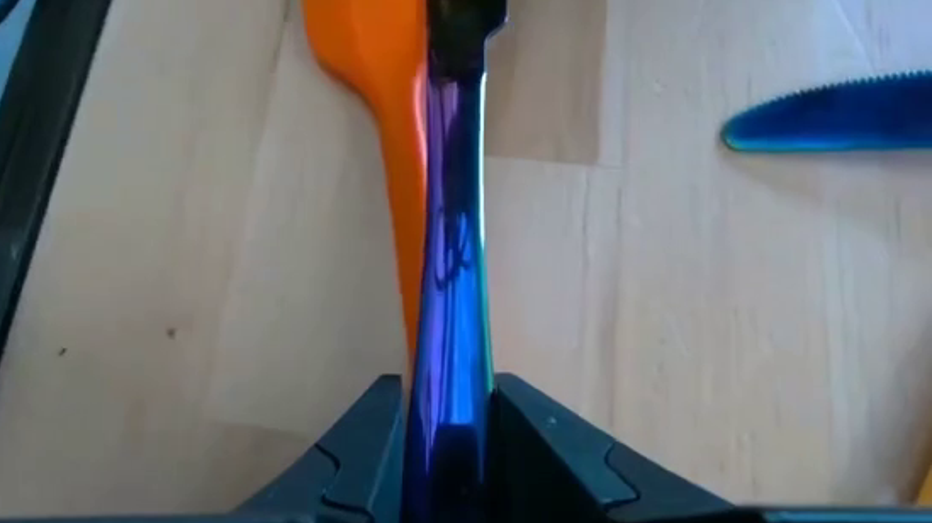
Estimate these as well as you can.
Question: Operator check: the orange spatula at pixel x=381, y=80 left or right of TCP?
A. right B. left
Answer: B

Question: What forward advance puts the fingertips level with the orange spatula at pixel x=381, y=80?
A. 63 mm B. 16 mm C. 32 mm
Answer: C

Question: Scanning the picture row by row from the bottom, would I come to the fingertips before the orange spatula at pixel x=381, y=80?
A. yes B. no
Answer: A

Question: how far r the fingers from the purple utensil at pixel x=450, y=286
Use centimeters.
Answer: 2.4 cm

